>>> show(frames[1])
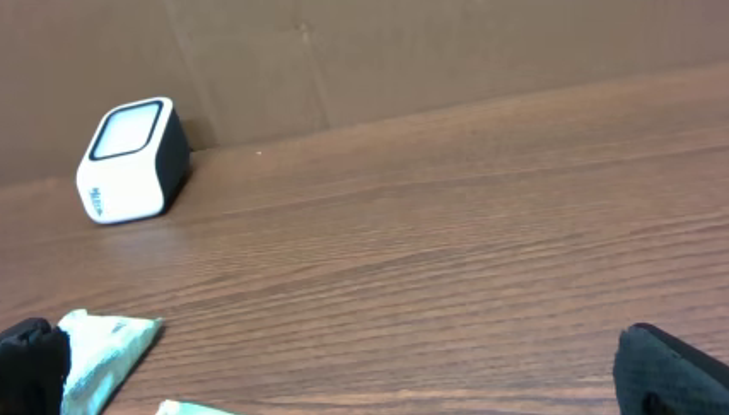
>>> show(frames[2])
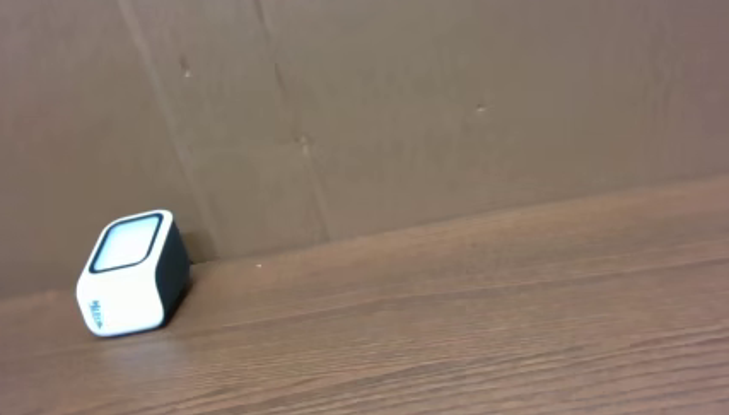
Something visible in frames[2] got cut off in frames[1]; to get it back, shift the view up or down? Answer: up
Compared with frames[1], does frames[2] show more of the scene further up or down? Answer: up
